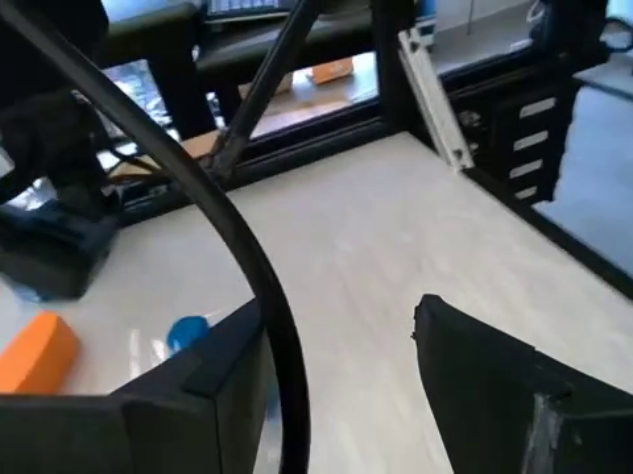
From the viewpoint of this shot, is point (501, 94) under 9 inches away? No
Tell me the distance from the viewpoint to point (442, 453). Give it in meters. About 0.227 meters.
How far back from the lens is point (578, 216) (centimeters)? 148.7 centimeters.
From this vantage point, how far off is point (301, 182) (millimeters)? I'd estimate 454 millimeters.
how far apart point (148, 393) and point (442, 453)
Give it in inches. Estimated: 8.3 inches.
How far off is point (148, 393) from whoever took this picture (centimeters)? Depth: 5.9 centimeters.
